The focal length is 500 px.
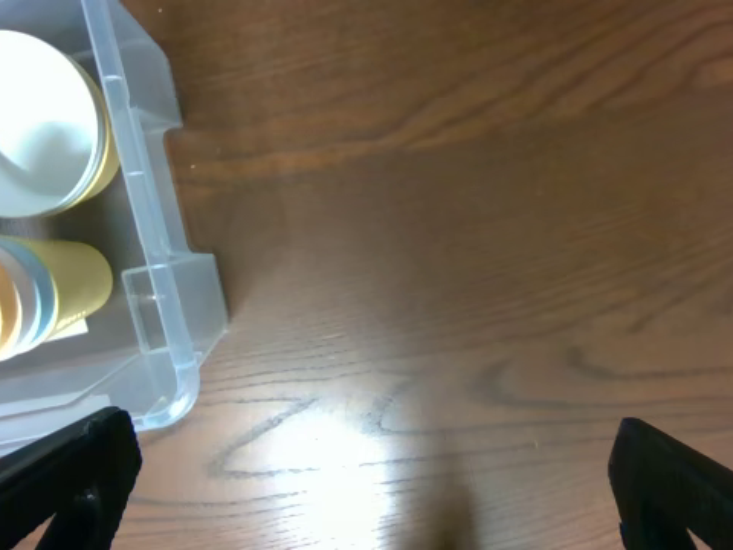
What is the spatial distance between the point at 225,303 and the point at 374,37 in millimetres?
240

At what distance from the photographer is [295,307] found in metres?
0.404

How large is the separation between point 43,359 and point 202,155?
220mm

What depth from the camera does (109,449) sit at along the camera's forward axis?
0.294ft

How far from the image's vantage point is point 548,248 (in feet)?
1.287

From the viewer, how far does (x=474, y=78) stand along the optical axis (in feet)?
1.241

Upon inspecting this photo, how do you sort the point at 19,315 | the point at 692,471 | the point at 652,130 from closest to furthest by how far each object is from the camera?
the point at 692,471
the point at 19,315
the point at 652,130

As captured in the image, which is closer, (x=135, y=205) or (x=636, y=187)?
(x=135, y=205)

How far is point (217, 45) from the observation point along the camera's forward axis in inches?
14.96

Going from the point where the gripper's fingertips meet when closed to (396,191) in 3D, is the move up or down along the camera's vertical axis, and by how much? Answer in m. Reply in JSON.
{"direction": "up", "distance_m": 0.100}

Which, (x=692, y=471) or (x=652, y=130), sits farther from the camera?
(x=652, y=130)

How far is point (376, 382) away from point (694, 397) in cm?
26.1

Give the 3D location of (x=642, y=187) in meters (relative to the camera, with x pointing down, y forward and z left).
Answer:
(-0.069, 0.385, -0.215)

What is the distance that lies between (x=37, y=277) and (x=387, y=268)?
0.238 meters

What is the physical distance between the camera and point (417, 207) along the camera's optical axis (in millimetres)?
391

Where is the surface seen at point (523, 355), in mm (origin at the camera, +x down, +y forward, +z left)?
(65, 403, -127)

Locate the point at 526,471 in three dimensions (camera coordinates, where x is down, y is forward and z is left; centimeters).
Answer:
(16.5, 41.5, -13.4)

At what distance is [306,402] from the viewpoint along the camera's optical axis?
1.356 ft

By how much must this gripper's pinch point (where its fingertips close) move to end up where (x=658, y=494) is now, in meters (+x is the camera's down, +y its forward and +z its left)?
(0.000, -0.017, -0.047)

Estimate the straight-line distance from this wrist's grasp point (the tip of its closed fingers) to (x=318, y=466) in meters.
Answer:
0.352

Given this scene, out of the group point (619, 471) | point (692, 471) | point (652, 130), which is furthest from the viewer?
point (652, 130)

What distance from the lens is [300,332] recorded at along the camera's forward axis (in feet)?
1.333

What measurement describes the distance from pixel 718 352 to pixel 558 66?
0.862 feet

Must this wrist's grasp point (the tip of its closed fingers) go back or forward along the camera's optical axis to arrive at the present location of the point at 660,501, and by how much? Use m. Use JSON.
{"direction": "back", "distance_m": 0.017}

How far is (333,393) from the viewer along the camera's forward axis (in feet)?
1.350

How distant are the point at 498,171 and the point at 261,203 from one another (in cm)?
18.8

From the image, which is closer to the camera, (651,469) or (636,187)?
(651,469)
